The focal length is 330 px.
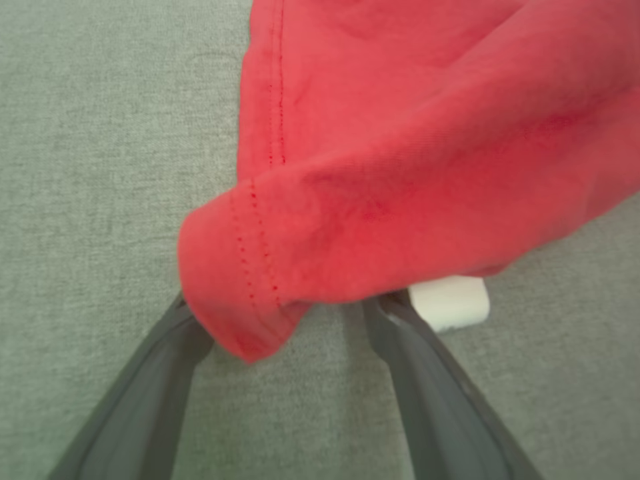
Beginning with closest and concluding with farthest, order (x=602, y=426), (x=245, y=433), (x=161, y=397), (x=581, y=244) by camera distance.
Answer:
(x=161, y=397) < (x=245, y=433) < (x=602, y=426) < (x=581, y=244)

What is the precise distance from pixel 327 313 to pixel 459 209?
5.0cm

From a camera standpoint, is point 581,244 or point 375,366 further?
point 581,244

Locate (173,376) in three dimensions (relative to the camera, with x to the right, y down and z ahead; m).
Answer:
(-0.032, 0.030, 0.066)

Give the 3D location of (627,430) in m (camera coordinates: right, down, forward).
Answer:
(0.099, 0.061, 0.106)

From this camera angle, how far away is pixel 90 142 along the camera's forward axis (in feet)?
0.367

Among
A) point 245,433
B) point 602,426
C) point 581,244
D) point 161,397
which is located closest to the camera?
point 161,397

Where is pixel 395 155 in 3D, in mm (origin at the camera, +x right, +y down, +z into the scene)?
(20, -22, 88)

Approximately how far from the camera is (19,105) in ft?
0.378

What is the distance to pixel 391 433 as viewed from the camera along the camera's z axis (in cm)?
8.9

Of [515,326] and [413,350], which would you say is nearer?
[413,350]

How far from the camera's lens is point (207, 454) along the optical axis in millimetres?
78

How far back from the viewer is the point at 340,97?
0.476ft

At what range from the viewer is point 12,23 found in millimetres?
146

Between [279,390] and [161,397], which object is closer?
[161,397]

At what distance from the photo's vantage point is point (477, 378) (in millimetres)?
101

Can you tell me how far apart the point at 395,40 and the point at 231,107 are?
9.3 centimetres

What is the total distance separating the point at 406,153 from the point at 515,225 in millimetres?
44

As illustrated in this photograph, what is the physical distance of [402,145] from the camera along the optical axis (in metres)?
0.089

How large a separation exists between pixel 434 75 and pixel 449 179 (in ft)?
0.248

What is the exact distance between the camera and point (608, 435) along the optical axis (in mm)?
104

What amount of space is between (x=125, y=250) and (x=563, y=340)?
0.148 meters

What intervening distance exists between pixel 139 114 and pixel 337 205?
96 mm
